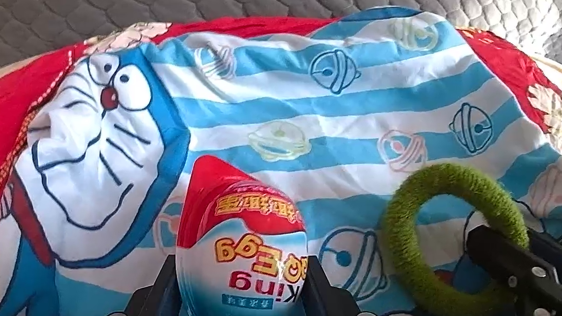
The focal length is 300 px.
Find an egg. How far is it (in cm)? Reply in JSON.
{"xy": [241, 239], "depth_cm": 9.1}
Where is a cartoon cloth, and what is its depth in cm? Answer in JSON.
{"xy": [335, 113], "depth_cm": 19.0}
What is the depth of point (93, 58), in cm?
18.3
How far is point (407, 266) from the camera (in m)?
0.112
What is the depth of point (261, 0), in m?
0.358
